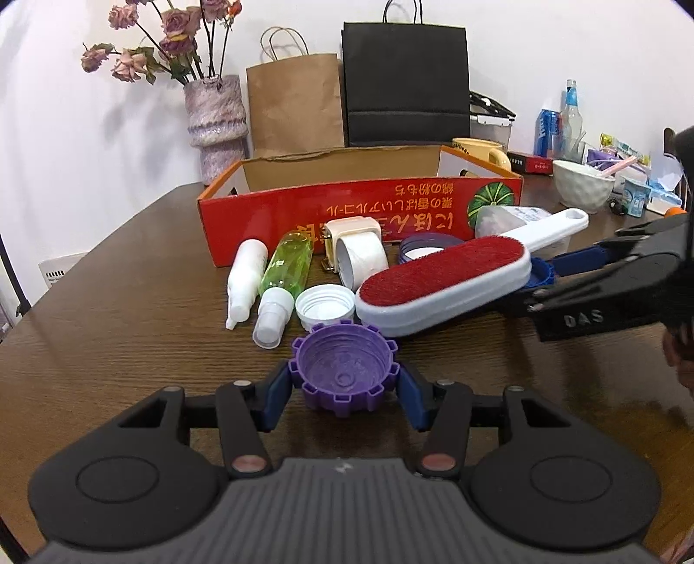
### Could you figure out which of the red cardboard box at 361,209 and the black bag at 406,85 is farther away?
The black bag.

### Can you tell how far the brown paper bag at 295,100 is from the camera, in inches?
Around 23 inches.

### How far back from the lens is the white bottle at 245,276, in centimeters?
Around 23 centimeters.

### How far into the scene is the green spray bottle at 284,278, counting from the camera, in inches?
Around 9 inches.

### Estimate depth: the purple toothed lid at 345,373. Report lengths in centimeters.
Around 15 centimeters.

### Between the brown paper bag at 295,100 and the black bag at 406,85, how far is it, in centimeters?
Around 23 centimeters.

